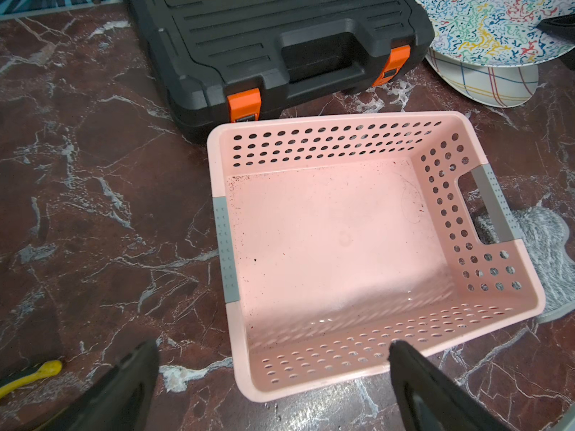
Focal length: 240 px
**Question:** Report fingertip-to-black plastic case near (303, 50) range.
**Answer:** ~31.2 centimeters

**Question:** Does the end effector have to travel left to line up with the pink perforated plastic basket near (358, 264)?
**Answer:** No

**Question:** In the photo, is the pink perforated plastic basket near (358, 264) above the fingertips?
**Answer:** Yes

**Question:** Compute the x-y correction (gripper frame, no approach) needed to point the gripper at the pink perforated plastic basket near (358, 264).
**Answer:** Right: 10.3 centimeters; down: 9.3 centimeters

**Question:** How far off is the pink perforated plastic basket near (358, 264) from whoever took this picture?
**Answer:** ~29.1 centimeters

